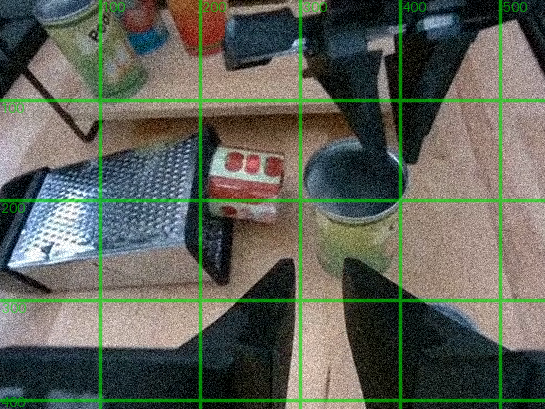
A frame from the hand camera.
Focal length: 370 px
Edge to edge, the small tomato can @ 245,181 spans 6.0 centimetres.
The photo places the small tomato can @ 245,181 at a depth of 29.6 centimetres.
